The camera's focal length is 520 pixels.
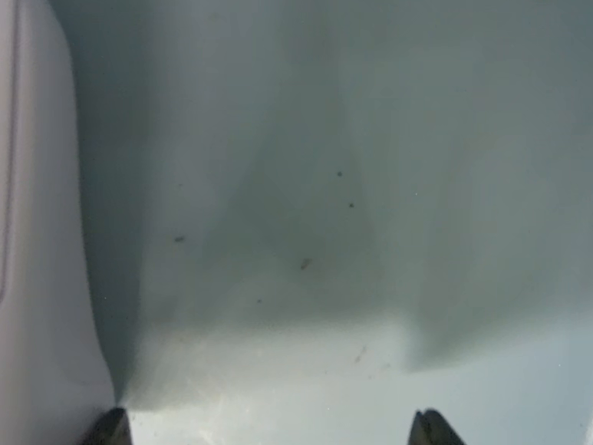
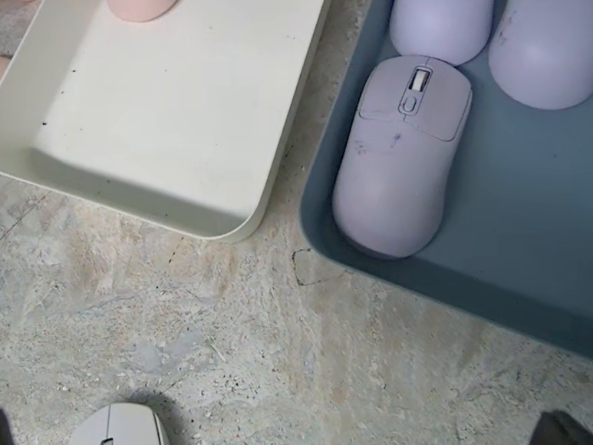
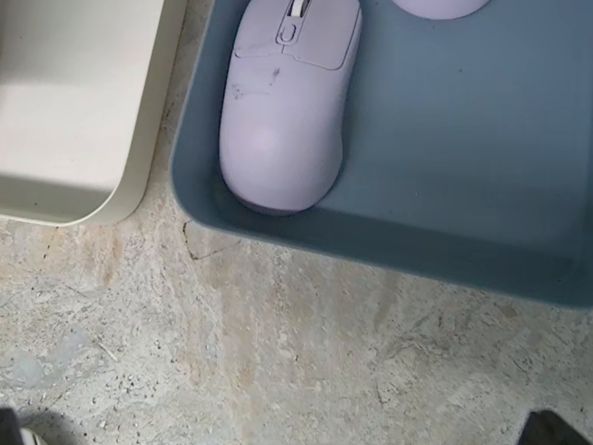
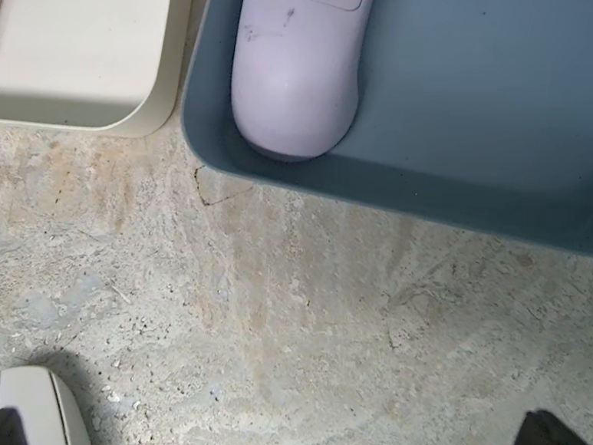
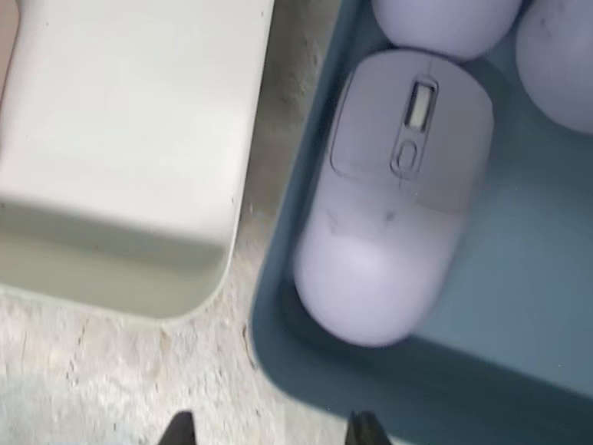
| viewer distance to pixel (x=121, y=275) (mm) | 229 |
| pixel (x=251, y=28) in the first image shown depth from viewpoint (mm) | 86 |
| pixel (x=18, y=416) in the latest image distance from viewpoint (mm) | 238 |
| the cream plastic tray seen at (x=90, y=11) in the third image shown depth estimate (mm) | 283 |
